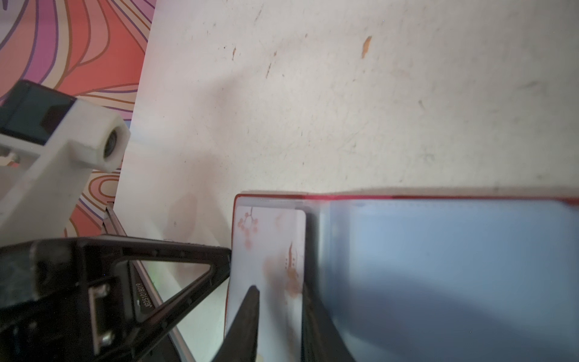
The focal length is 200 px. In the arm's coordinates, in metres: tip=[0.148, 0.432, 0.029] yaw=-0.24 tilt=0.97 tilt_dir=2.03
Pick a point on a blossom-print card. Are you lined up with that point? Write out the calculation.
Blossom-print card: at (266, 239)
Where the gripper would land if lowered straight down: (284, 292)
Error right in the image ≈ -0.012 m
Error up in the image ≈ 0.024 m
Image right, in the arm's axes = (cos(yaw), sin(yaw)) = (cos(-0.24), sin(-0.24)) = (0.971, -0.238)
Image up, in the arm's axes = (-sin(yaw), cos(yaw)) = (0.238, 0.971)
Move = error right · image right + error up · image up = -0.012 · (0.971, -0.238) + 0.024 · (0.238, 0.971) = (-0.006, 0.026) m
New position = tip + move = (0.148, 0.432) + (-0.006, 0.026) = (0.142, 0.458) m
Length of the move = √((-0.006)² + 0.026²) = 0.027 m
Lined up (within 0.02 m)? 0.027 ≥ 0.02, so no
